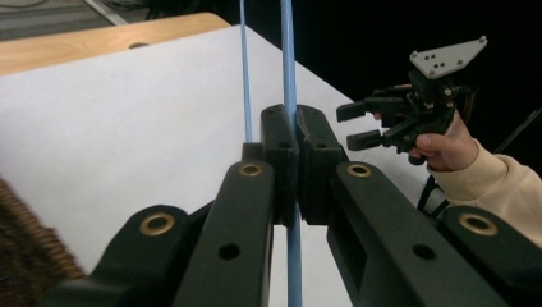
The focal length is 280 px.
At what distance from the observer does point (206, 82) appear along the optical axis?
45.1 centimetres

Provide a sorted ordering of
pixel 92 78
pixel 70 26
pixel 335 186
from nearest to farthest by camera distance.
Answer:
1. pixel 335 186
2. pixel 92 78
3. pixel 70 26

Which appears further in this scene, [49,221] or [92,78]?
[92,78]

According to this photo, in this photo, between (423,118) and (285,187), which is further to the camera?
(423,118)

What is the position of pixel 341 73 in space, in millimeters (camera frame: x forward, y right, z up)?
(1119, 286, 324)

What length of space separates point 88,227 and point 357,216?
27.0cm

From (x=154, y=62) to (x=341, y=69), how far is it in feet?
2.765

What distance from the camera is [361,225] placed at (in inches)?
2.49

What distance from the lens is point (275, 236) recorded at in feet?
1.022

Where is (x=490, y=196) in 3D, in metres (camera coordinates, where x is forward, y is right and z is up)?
(0.356, 0.284, -0.055)

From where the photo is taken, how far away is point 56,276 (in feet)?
0.497

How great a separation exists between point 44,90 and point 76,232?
199mm

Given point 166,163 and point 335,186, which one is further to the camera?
point 166,163

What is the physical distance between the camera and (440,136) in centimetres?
34.1

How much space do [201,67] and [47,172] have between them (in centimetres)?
28.1

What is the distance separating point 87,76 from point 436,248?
443 millimetres

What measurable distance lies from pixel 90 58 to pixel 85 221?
0.295m

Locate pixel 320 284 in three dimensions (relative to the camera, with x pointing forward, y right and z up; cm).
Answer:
(29.1, 5.2, -13.8)

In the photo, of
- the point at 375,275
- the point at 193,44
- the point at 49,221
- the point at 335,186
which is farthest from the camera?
the point at 193,44

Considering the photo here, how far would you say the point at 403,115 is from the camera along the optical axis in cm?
38.0

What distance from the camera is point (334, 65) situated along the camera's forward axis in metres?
1.118

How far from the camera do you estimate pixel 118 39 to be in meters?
0.481

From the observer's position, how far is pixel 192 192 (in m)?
0.313
